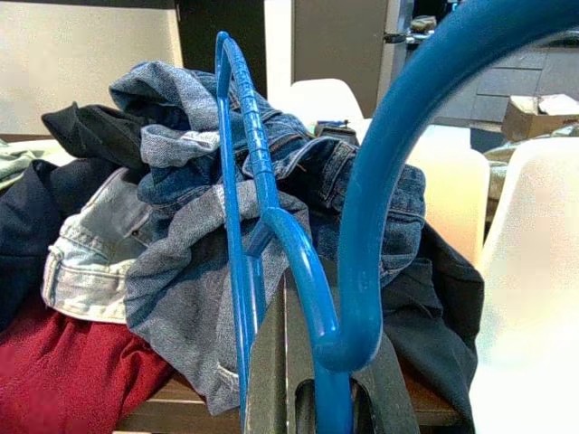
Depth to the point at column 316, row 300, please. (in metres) 0.069 metres
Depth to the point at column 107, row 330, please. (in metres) 0.284 metres
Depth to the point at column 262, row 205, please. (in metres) 0.114 metres
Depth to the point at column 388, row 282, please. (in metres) 0.293 metres
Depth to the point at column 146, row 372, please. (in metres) 0.271 metres
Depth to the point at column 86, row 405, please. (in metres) 0.253 metres
